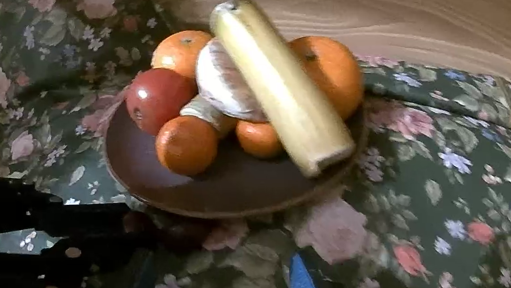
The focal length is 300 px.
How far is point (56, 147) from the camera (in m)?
0.250
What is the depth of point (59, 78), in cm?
28.5
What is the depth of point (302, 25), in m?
0.289
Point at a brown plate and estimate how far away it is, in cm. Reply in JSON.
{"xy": [241, 185], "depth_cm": 17.8}
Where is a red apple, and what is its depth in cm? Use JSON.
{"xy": [156, 95], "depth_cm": 19.3}
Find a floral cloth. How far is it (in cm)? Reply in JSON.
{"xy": [466, 220], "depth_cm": 13.8}
